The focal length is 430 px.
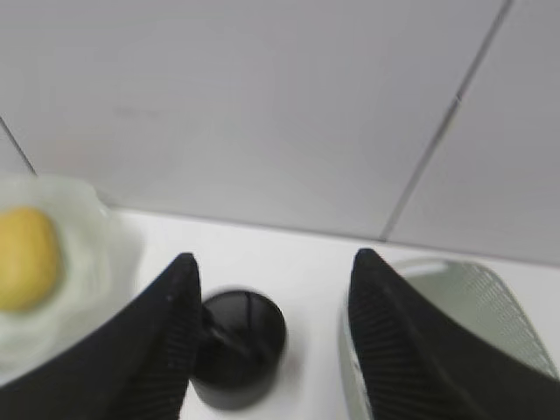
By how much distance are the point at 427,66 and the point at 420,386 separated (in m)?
0.28

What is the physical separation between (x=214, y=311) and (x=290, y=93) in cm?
18.6

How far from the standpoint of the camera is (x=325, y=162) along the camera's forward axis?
40.0 centimetres

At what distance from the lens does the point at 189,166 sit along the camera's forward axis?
0.43 meters

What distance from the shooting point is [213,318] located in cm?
34.7

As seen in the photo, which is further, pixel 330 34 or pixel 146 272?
pixel 146 272

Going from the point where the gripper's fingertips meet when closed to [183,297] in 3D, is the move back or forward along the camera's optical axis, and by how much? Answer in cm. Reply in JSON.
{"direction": "back", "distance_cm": 2.2}

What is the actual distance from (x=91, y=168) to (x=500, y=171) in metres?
0.40

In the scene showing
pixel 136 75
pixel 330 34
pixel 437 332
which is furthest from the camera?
pixel 136 75

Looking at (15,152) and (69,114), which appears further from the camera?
(15,152)

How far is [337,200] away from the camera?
44.4 cm

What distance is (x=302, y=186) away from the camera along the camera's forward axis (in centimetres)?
43.2

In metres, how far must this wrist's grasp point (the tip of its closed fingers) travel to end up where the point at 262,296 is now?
0.23

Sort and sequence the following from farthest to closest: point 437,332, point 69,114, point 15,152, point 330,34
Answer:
point 15,152 > point 69,114 > point 330,34 > point 437,332

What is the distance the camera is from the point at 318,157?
394mm

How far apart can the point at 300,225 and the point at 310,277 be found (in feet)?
0.20

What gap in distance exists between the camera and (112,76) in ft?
1.14

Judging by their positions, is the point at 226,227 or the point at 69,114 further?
the point at 226,227

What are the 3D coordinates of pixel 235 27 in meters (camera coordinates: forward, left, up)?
(0.300, 0.032, 0.116)

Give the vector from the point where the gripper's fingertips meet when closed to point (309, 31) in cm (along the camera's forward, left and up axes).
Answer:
(17.5, -2.0, 13.7)

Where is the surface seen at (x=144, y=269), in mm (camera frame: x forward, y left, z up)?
(451, 144, -79)

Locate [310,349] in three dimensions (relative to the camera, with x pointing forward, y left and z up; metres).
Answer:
(0.411, -0.027, -0.148)

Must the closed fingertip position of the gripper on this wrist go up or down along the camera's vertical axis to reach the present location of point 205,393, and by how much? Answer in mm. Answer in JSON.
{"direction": "down", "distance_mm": 131}

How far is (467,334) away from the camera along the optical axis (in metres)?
0.08

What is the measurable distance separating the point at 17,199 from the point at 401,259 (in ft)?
1.40

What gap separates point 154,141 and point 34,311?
0.20 metres

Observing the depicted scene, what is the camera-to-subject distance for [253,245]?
1.572 ft
